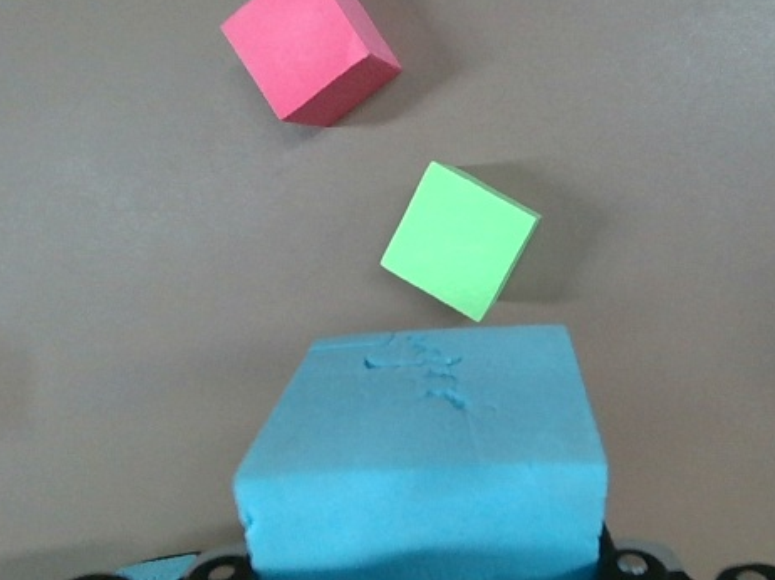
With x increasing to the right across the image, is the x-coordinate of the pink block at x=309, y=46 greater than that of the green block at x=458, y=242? No.
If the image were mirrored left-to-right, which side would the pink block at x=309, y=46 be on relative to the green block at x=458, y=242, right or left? Right.
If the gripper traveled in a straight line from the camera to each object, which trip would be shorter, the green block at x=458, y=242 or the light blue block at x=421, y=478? The light blue block.
